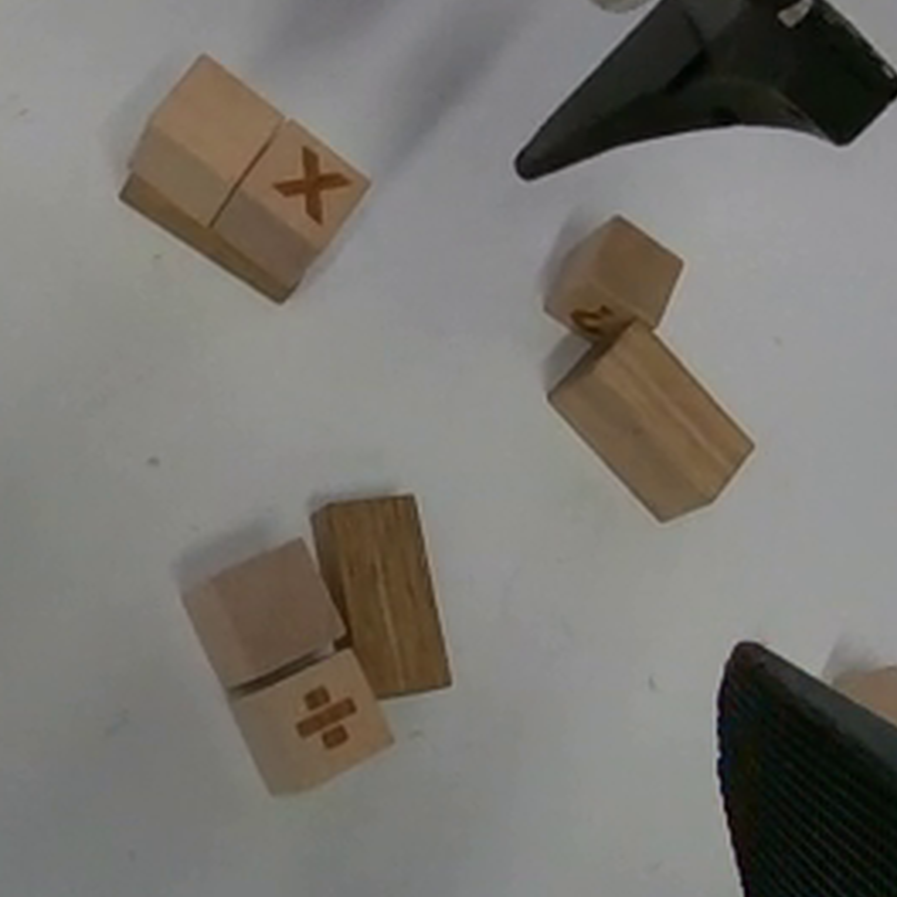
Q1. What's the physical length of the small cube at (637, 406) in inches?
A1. around 2.4 inches

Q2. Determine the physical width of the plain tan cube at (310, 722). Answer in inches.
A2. around 1.5 inches

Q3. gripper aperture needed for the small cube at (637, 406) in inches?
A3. around 1.6 inches

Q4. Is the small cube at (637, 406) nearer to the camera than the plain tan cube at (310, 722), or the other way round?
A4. the plain tan cube

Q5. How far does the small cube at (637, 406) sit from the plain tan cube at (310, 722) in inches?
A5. around 6.0 inches

